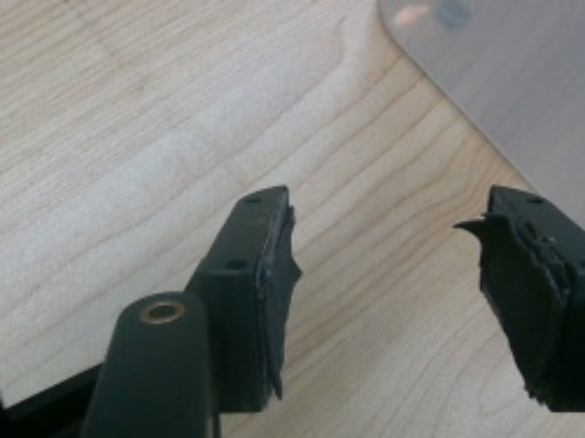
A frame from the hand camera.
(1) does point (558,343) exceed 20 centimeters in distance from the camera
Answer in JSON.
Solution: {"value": false}
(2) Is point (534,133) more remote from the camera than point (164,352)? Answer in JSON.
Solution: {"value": true}
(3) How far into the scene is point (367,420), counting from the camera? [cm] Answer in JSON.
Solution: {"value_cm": 14.5}
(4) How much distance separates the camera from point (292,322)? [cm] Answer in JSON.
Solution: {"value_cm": 15.2}
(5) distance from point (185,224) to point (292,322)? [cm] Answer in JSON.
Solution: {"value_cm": 4.4}
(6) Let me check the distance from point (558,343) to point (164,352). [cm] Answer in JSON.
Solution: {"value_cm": 5.9}
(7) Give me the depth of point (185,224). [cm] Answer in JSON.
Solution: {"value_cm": 16.0}
